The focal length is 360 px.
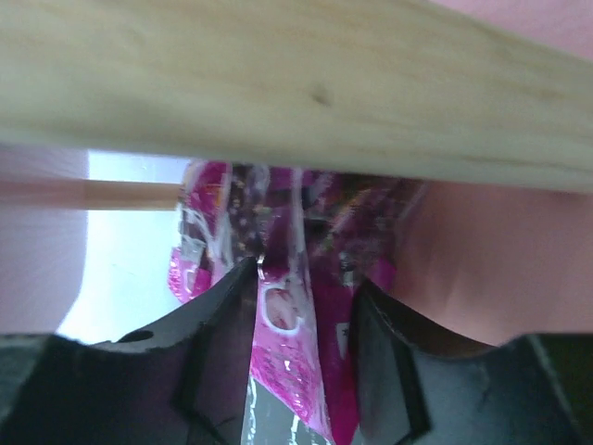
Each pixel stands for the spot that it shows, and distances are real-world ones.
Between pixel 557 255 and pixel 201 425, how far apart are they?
0.345ft

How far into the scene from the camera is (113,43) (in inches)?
1.36

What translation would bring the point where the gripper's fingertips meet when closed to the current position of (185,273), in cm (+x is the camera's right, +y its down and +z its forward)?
(-9.5, 2.0, 15.7)

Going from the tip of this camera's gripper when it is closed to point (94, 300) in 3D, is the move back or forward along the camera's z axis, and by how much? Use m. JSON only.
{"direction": "forward", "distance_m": 0.351}

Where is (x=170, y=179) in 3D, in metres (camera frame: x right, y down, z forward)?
(-0.174, -0.063, 0.484)

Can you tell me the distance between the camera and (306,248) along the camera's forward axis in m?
0.133

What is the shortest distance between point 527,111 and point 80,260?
0.348 m

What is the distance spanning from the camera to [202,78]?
39mm

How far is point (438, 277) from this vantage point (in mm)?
143

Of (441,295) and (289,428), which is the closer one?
(441,295)

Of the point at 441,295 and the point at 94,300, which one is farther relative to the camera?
the point at 94,300

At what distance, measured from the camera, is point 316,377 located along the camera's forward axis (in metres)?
0.133

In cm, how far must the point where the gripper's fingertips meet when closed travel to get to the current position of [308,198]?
3.5

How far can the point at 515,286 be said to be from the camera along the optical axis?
0.114m

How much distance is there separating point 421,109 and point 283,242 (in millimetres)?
93

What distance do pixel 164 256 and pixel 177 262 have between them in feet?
0.636

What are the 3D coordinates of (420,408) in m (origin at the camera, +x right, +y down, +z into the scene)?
(0.020, 0.030, 0.060)

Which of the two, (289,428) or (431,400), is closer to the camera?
(431,400)

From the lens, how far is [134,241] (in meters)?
0.495

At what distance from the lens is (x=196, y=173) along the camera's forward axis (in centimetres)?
26.6

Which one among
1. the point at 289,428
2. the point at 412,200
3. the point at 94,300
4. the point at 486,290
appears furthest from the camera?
the point at 94,300

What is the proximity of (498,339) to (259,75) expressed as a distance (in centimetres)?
11.9

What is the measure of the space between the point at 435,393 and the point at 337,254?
0.083 metres

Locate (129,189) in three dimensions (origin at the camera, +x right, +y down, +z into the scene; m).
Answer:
(-0.174, -0.037, 0.367)

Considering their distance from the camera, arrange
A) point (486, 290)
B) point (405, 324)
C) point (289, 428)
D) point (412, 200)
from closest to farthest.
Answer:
1. point (405, 324)
2. point (486, 290)
3. point (412, 200)
4. point (289, 428)

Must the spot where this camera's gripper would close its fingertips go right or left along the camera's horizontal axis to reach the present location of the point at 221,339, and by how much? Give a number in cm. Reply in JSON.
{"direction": "left", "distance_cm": 1.9}

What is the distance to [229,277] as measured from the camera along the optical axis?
128 mm
